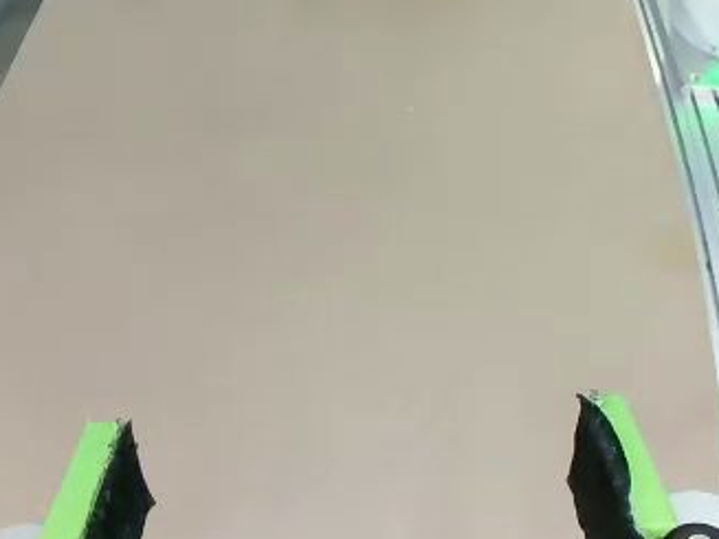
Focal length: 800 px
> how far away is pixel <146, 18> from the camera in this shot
29 inches
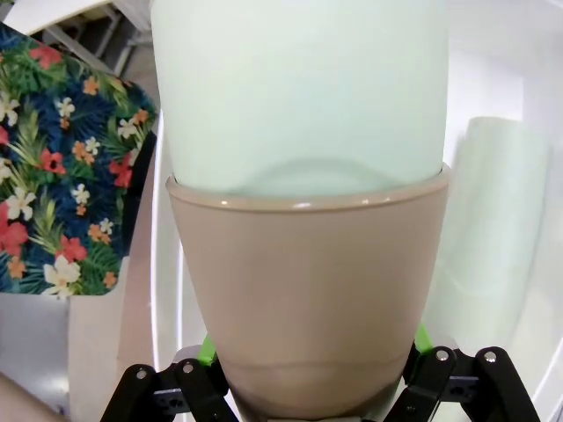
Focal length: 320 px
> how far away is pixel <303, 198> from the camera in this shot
2 inches
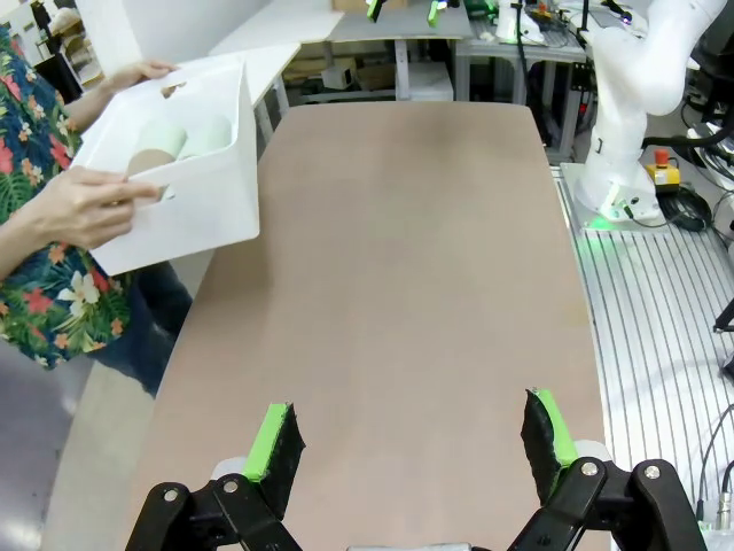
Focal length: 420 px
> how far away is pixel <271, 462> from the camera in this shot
4 inches
